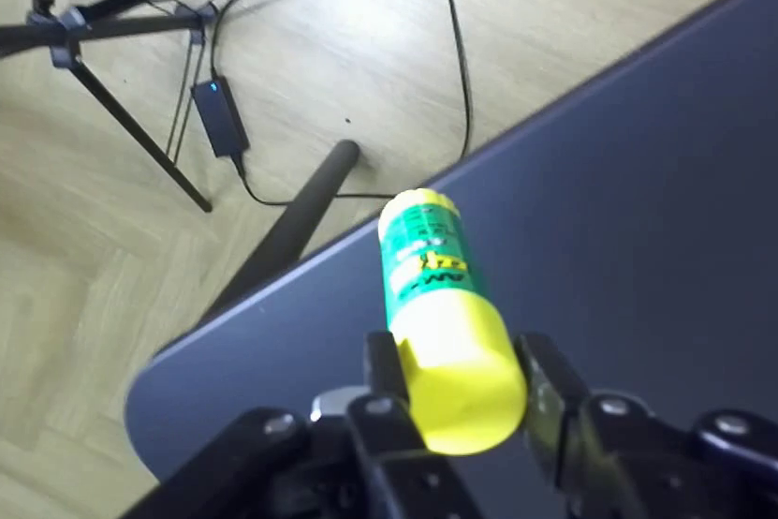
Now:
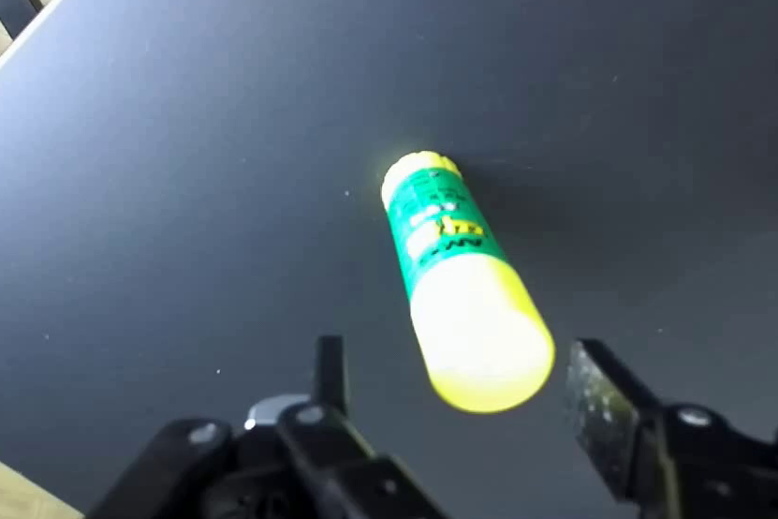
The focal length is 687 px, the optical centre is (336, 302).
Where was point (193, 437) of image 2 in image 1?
on the gripper
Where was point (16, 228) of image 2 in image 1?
[269, 379]
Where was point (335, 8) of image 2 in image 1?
[522, 280]
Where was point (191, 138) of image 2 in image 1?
hidden
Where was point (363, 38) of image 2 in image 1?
[538, 301]
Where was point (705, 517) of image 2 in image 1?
on the gripper
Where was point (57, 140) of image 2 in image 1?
[313, 330]
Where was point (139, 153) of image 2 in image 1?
hidden
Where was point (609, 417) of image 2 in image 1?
on the gripper
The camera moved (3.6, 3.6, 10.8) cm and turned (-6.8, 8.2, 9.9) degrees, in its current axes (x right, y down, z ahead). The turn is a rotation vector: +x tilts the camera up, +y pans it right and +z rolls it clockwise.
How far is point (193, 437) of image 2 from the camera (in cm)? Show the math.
Match in image 1: it moves with the camera, so can't triangulate
Estimated depth ≈ 11.4 cm
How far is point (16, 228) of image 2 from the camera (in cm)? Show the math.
Match in image 1: (269, 379)
Lens distortion: small
With the camera's turn undone = (269, 379) rotated by (6.8, -8.2, -9.9) degrees = (176, 317)
Shift in x = 176 − 16 = 160 px
Pixels from centre = 176 − 336 = -160 px
Depth = (focal length × move right − pixels from centre × move ahead) ÷ shift = (687 × 3.6 − (-160) × 10.8) ÷ 160 = (2473.2 − (-1728)) ÷ 160 = 4201.2 ÷ 160 = 26.3 cm
